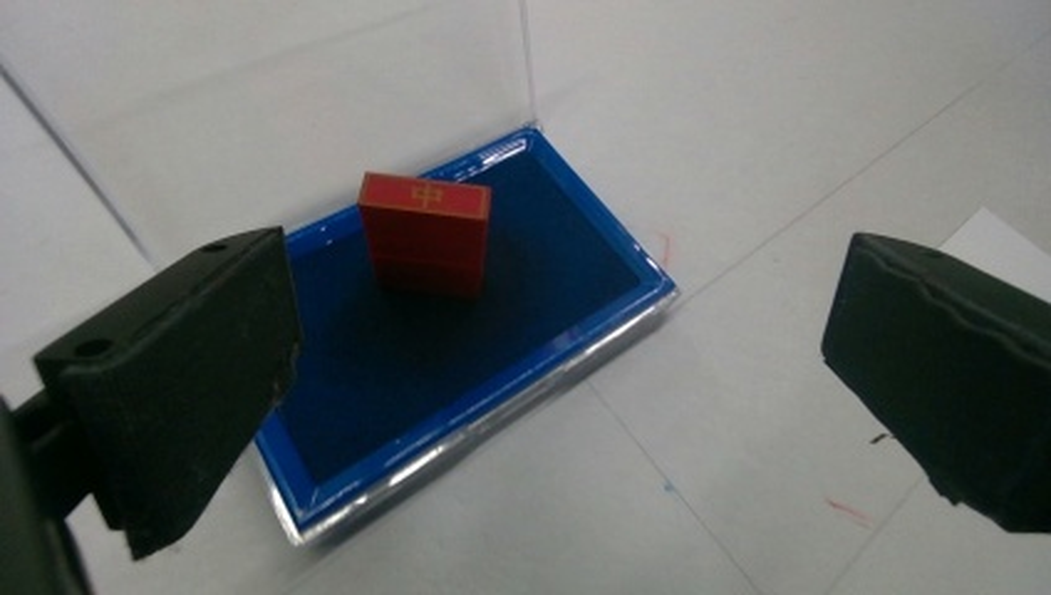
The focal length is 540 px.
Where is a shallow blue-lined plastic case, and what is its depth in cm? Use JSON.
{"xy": [224, 117], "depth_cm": 21.1}
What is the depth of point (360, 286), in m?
0.168
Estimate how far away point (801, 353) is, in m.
0.190
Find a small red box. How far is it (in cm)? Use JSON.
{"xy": [425, 216], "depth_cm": 13.4}
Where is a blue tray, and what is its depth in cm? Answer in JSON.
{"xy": [422, 365], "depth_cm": 15.8}
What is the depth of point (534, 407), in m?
0.171
